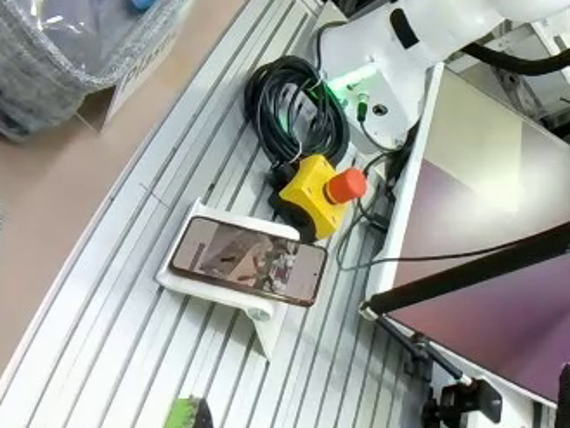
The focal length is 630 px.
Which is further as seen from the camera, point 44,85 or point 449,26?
point 449,26

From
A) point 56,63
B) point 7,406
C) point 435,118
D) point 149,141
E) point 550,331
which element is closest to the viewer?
point 56,63

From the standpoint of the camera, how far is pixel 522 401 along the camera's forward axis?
84.9 cm

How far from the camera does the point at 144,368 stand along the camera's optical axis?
0.568 metres

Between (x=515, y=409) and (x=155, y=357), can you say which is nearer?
(x=155, y=357)

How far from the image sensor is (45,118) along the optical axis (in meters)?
0.380

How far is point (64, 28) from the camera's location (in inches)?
17.62

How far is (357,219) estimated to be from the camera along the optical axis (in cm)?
87.3

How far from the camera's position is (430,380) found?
0.873m

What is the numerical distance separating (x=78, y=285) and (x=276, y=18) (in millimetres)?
527

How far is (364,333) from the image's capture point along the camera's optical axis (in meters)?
0.806

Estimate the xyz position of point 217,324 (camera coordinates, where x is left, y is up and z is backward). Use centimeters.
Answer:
(7.1, -11.4, -64.4)

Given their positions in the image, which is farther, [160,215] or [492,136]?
[492,136]

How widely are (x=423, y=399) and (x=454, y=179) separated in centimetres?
35.5

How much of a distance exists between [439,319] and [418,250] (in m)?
0.139

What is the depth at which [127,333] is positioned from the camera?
56.8 cm

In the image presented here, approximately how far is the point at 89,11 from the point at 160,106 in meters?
0.098

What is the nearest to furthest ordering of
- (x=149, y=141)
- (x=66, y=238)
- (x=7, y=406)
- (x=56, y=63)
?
(x=56, y=63)
(x=66, y=238)
(x=7, y=406)
(x=149, y=141)

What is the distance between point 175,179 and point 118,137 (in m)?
0.211

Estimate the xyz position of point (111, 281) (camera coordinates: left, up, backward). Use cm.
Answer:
(16.4, -6.2, -57.5)

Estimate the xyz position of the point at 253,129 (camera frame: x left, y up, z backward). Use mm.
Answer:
(40, 106, -785)

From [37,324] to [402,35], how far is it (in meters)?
0.593

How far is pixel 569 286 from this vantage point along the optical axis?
3.214ft
